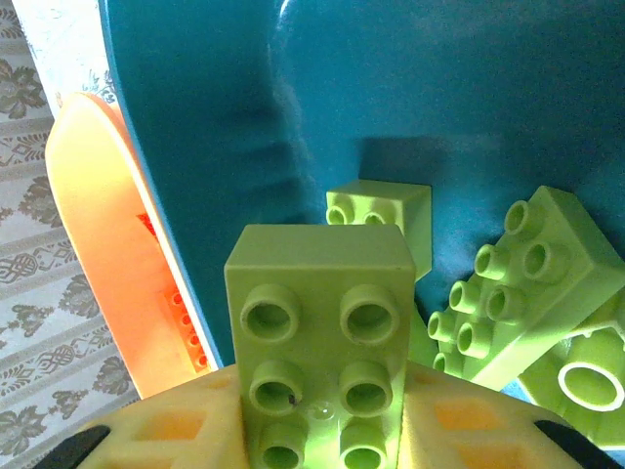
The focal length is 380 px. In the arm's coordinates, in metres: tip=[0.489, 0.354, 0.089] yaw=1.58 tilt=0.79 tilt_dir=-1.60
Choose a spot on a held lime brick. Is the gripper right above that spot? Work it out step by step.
Held lime brick: pixel (317, 322)
Going straight down, the gripper lands at: (448, 279)
Gap right in the picture ≈ 0.011 m, ignoring height (the point only appears left of the landing spot because of the viewpoint)
Gap up in the picture ≈ 0.029 m, ignoring height (the point only appears below the landing spot because of the viewpoint)
Picture right, in the arm's axes = (cos(yaw), sin(yaw)) = (cos(1.58), sin(1.58)) = (-0.009, 1.000)
Picture up, in the arm's axes = (-sin(yaw), cos(yaw)) = (-1.000, -0.009)
Move = gap right × picture right + gap up × picture up = 0.011 × (-0.009, 1.000) + 0.029 × (-1.000, -0.009) = (-0.029, 0.011) m
Goal = tip + move = (0.489, 0.354) + (-0.029, 0.011) = (0.460, 0.365) m
Distance to move = √((-0.029)² + 0.011²) = 0.031 m
Lined up (within 0.02 m)? 0.031 ≥ 0.02, so no
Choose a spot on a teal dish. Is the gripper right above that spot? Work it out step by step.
Teal dish: pixel (195, 147)
Going straight down, the gripper lands at: (448, 279)
Gap right in the picture ≈ -0.080 m
Gap up in the picture ≈ 0.045 m
Picture right, in the arm's axes = (cos(yaw), sin(yaw)) = (cos(1.58), sin(1.58)) = (-0.009, 1.000)
Picture up, in the arm's axes = (-sin(yaw), cos(yaw)) = (-1.000, -0.009)
Move = gap right × picture right + gap up × picture up = -0.080 × (-0.009, 1.000) + 0.045 × (-1.000, -0.009) = (-0.044, -0.080) m
Goal = tip + move = (0.489, 0.354) + (-0.044, -0.080) = (0.445, 0.274) m
Distance to move = √((-0.044)² + (-0.080)²) = 0.091 m
Lined up (within 0.02 m)? 0.091 ≥ 0.02, so no
